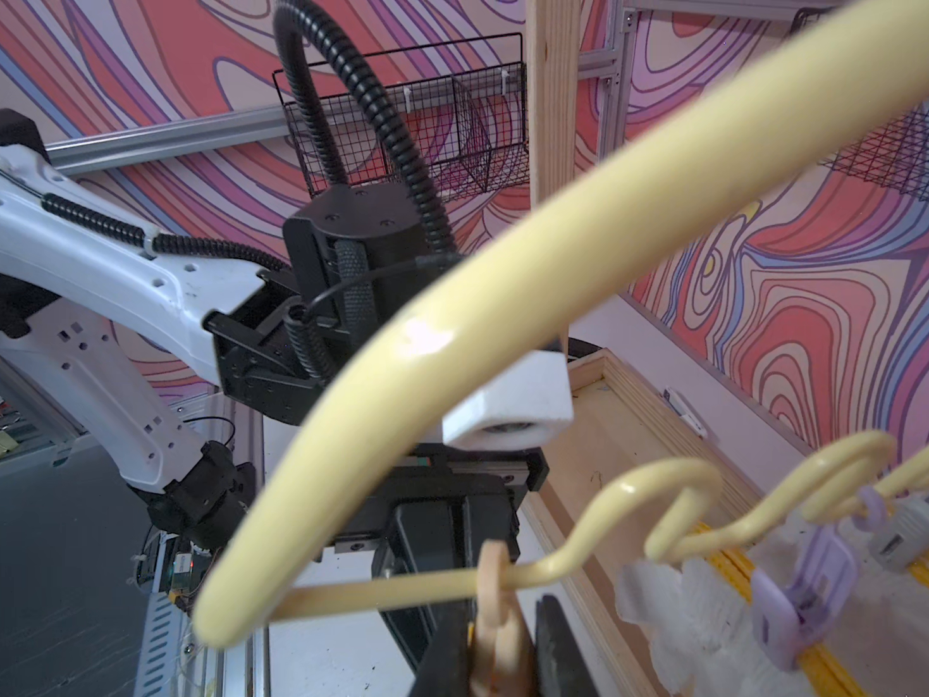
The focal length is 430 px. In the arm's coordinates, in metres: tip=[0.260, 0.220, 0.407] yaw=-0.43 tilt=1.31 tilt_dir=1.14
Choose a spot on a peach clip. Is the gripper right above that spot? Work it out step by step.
Peach clip: at (494, 592)
Where the gripper would land: (509, 621)
Gap right in the picture: about -0.002 m
Gap up in the picture: about -0.004 m
Picture right, in the arm's axes = (cos(yaw), sin(yaw)) = (cos(-0.43), sin(-0.43)) = (0.909, -0.417)
Picture up, in the arm's axes = (-sin(yaw), cos(yaw)) = (0.417, 0.909)
Move = gap right * picture right + gap up * picture up = -0.002 * (0.909, -0.417) + (-0.004) * (0.417, 0.909) = (-0.003, -0.003) m
New position = tip + move = (0.260, 0.220) + (-0.003, -0.003) = (0.257, 0.217) m
Distance to move = sqrt((-0.003)^2 + (-0.003)^2) = 0.004 m
Lined up (within 0.02 m)? 0.004 < 0.02, so yes
